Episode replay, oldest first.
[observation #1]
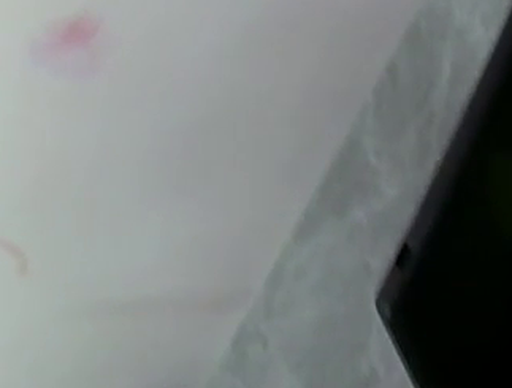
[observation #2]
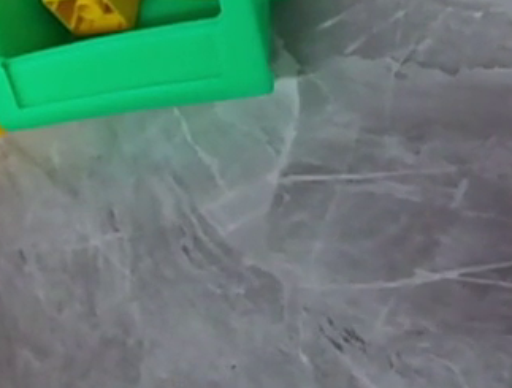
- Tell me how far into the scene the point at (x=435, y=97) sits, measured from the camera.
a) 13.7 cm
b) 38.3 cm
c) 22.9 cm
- c
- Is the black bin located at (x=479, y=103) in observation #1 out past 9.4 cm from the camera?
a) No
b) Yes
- b
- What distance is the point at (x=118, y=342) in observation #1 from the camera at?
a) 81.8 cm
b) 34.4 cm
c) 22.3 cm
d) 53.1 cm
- d
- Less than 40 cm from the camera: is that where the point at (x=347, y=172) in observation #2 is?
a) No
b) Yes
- b
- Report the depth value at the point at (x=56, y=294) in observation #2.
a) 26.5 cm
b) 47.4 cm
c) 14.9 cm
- a
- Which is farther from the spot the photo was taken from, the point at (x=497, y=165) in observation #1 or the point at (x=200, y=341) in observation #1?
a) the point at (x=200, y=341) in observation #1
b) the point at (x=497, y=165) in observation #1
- a
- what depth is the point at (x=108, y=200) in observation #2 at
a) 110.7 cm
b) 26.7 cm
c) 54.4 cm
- b
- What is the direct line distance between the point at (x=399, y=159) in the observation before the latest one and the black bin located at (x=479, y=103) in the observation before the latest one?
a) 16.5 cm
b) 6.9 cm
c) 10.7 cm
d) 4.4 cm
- a
